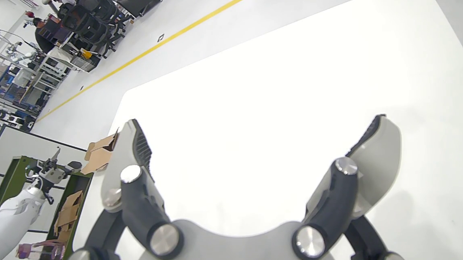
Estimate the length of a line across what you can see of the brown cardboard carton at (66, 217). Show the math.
True size ≈ 23.5 cm
Endpoints: (58, 240), (77, 191)
Apparent size = sqrt((77 - 58)^2 + (240 - 191)^2) = 53 px
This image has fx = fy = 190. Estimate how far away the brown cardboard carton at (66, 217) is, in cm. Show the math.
Depth = focal length * true size / apparent size = 190 * 23.5 / 53 = 84.2 cm
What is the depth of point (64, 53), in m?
3.41
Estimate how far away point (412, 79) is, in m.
0.27
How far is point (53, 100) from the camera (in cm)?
428.9
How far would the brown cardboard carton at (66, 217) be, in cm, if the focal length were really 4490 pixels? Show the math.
Depth = focal length * true size / apparent size = 4490 * 23.5 / 53 = 1990.8 cm
